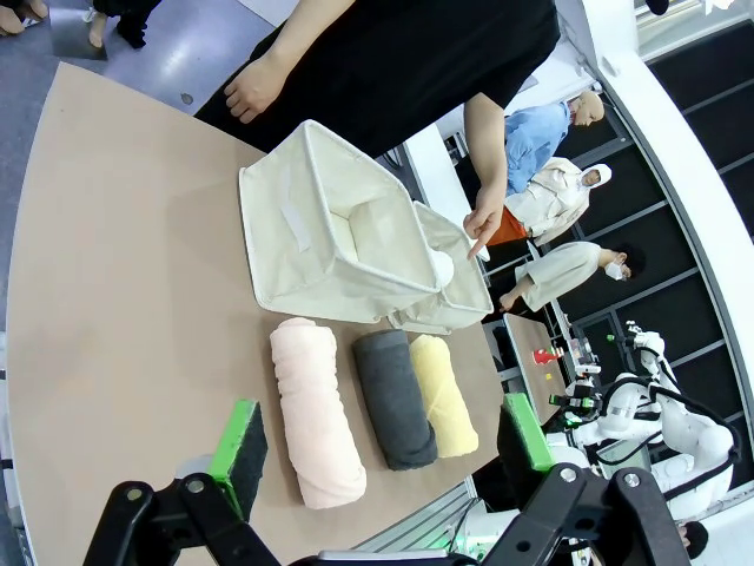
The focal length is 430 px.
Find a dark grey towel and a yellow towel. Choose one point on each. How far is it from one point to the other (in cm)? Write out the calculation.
Dark grey towel: pixel (404, 430), depth ≈ 56.6 cm
Yellow towel: pixel (445, 409), depth ≈ 70.7 cm
Gap in the image plane ≈ 8.1 cm
Depth gap = 70.7 - 56.6 = 14.1 cm
Total distance = sqrt(gap in the image plane^2 + depth gap^2) = sqrt(8.1^2 + 14.1^2) = 16.3 cm
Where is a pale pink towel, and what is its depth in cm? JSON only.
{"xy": [325, 460], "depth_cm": 41.4}
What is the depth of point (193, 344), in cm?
40.8
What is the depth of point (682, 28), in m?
2.996
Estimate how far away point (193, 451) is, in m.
0.357
